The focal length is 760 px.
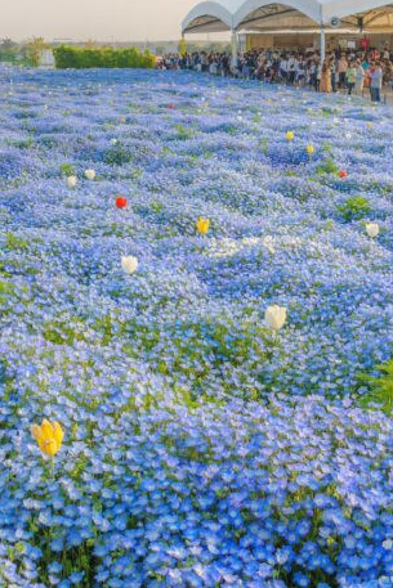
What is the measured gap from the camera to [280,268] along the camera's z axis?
6.31 meters

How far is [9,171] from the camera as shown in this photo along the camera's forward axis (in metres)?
10.2

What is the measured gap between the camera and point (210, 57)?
131ft

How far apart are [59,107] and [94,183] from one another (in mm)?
8555

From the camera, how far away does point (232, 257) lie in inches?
261

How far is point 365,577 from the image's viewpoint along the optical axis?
3010 mm

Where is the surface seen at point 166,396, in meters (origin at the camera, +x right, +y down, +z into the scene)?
(-0.16, 0.52, 4.11)

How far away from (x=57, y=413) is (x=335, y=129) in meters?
11.9

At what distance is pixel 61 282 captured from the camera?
5649 millimetres

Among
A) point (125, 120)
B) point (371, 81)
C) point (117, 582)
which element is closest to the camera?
point (117, 582)

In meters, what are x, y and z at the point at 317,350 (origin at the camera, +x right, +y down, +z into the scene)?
(0.76, 0.34, 4.89)

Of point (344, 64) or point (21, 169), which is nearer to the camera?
point (21, 169)

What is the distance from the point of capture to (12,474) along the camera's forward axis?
11.5 feet

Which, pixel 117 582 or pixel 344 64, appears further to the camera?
pixel 344 64

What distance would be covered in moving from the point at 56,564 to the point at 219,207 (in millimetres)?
5742

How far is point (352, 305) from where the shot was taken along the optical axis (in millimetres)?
5577

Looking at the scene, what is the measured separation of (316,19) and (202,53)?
1461 centimetres

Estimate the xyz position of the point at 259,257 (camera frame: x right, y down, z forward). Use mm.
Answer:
(546, -326, 6629)

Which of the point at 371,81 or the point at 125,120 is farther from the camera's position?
the point at 371,81

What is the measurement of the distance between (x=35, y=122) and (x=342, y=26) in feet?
101

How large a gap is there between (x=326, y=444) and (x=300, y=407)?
45 cm

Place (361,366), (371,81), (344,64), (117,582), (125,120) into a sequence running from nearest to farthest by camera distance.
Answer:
(117,582) < (361,366) < (125,120) < (371,81) < (344,64)

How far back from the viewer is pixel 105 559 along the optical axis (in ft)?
10.3
